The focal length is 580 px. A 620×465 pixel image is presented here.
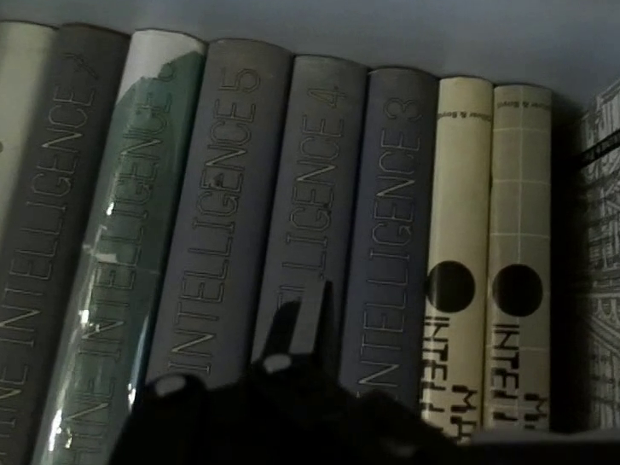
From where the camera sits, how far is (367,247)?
0.266m

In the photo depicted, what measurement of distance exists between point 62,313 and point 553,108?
0.835 feet

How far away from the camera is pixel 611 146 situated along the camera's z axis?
252 millimetres

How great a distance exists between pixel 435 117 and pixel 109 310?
6.84 inches

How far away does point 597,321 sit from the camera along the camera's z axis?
253 mm

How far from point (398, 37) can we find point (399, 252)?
94 mm

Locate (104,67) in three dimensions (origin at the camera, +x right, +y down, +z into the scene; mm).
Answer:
(-98, -80, 297)

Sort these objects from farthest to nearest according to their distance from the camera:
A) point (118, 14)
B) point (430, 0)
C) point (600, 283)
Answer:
point (118, 14) → point (600, 283) → point (430, 0)

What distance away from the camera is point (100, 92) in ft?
0.969

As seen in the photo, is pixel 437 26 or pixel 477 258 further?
pixel 477 258

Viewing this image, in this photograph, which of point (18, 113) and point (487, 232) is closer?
point (487, 232)

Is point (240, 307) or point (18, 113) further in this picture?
point (18, 113)

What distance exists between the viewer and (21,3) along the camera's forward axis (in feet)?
0.958

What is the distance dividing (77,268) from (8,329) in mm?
39

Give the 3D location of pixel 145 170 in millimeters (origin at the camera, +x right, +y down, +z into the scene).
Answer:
(-75, -29, 282)

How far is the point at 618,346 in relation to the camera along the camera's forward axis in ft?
0.768

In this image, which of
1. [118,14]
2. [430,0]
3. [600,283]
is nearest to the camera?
[430,0]

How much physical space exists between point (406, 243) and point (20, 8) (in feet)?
0.707

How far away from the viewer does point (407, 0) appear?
0.222 metres

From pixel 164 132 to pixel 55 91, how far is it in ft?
0.193

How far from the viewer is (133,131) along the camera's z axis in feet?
0.936

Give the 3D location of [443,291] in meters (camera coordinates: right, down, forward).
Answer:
(0.060, 0.027, 0.259)

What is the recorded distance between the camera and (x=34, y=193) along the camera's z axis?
29.0 cm
